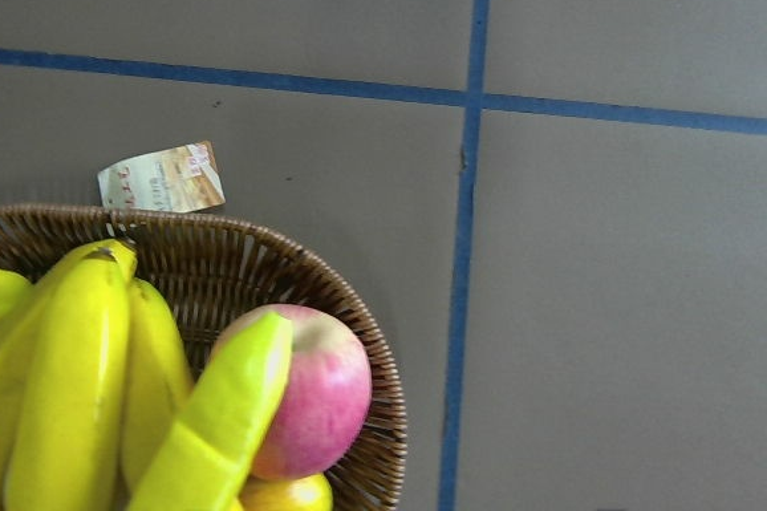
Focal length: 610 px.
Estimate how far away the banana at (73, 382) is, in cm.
25.3
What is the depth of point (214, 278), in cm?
36.1
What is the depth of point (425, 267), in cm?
37.2
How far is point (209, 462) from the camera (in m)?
0.24
